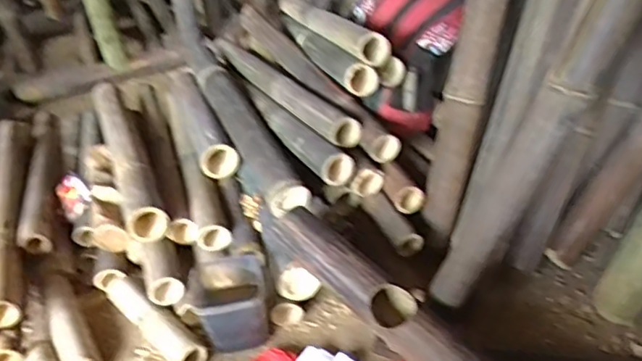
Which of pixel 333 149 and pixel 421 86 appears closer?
pixel 333 149

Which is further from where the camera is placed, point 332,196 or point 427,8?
point 427,8

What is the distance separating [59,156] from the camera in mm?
1354

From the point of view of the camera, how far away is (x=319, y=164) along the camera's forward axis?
3.286ft

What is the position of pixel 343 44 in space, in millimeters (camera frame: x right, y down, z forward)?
(42, -258, 1097)

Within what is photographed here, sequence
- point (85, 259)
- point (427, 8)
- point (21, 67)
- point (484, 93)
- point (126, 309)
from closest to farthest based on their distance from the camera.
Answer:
point (484, 93)
point (126, 309)
point (85, 259)
point (427, 8)
point (21, 67)

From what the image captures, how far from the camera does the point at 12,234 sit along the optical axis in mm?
1043

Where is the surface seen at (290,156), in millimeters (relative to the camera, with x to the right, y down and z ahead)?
(-58, -46, 1083)

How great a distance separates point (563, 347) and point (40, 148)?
3.860ft

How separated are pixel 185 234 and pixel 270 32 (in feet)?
1.776

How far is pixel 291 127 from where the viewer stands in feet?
3.536

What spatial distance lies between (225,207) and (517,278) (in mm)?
539

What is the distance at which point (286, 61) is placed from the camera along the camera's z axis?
127.0cm

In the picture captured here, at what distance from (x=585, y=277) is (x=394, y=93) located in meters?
0.467

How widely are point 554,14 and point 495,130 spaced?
197 millimetres

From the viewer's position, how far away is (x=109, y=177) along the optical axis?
1168mm

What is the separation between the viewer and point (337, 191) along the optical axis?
1030 mm

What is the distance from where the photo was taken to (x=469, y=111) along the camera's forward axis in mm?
927

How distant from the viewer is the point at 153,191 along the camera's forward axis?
1057mm

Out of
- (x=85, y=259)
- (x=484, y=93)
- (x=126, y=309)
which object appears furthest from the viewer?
(x=85, y=259)

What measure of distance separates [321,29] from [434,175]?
0.412 metres

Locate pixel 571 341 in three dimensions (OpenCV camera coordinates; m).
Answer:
(0.382, 0.245, 0.879)
